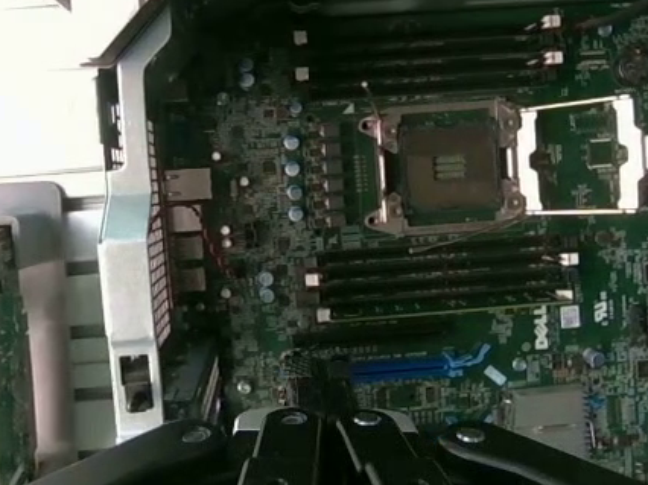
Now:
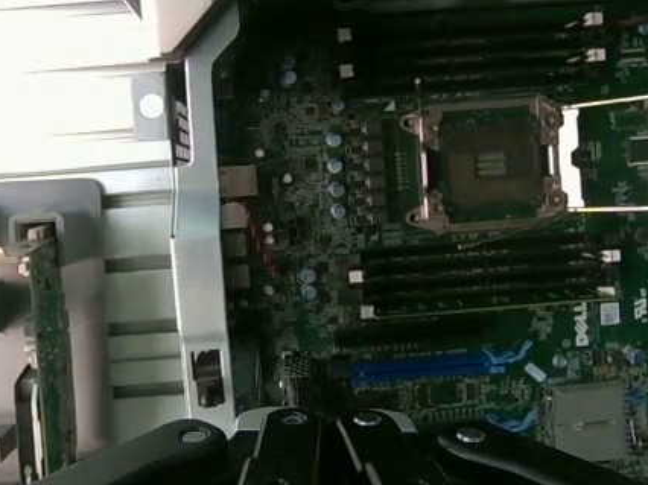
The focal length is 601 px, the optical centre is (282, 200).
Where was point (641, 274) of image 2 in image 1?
[601, 277]
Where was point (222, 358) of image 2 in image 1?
[151, 363]
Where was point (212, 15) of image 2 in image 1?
[142, 20]
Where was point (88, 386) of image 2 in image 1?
[49, 389]
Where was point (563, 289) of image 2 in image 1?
[523, 292]
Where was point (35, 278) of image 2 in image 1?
out of view
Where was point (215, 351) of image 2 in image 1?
[144, 356]
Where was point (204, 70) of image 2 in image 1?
[136, 75]
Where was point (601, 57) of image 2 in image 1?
[559, 59]
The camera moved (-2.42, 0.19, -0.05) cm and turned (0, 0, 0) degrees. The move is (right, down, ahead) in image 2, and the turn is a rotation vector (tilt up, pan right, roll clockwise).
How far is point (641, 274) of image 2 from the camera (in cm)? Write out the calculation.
Match in image 1: (601, 277)
Lens distortion: small
Corrected for the turn = (601, 277) rotated by (0, 0, 0) degrees = (601, 277)
Parallax in x = 601 − 641 = -40 px
Pixels from centre = 601 − 282 = 319 px
Depth = (focal length × move right − pixels from centre × move ahead) / parallax = (601 × (-2.42) − 319 × (-0.05)) / (-40) = (-1454.42 − (-15.95)) / (-40) = -1438.47 / (-40) = 36.0 cm
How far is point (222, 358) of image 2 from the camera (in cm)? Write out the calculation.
Match in image 1: (151, 363)
Lens distortion: small
Corrected for the turn = (151, 363) rotated by (0, 0, 0) degrees = (151, 363)
Parallax in x = 151 − 222 = -71 px
Pixels from centre = 151 − 282 = -131 px
Depth = (focal length × move right − pixels from centre × move ahead) / parallax = (601 × (-2.42) − (-131) × (-0.05)) / (-71) = (-1454.42 − 6.55) / (-71) = -1460.97 / (-71) = 20.6 cm
